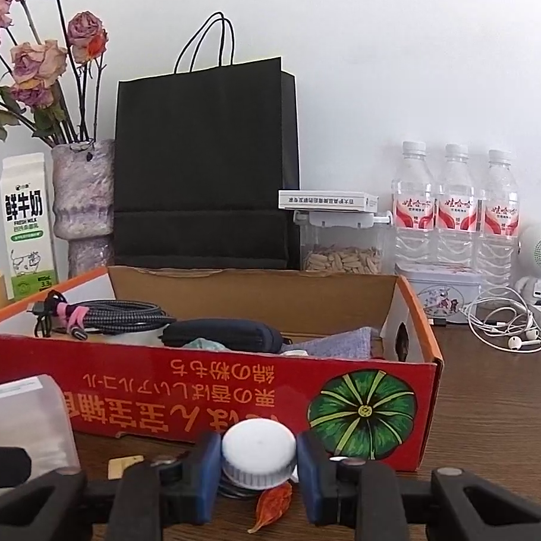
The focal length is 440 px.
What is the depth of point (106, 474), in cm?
24.5
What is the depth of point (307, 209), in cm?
47.9
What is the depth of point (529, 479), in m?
0.226
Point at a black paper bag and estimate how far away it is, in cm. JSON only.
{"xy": [206, 145], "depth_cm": 54.4}
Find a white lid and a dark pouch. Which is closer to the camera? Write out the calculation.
White lid: pixel (256, 446), depth ≈ 13.1 cm
Dark pouch: pixel (236, 333), depth ≈ 30.0 cm
Compare the depths: 13.1 < 30.0
Closer: white lid
